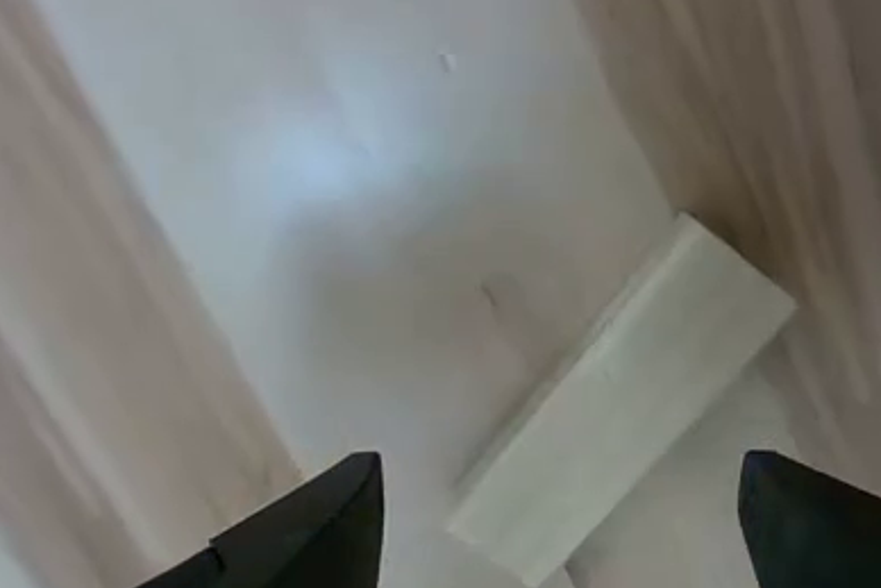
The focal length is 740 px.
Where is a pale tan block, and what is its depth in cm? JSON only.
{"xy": [623, 400], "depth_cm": 14.6}
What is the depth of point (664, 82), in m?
0.139
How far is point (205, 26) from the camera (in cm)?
13.8
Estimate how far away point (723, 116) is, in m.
0.141
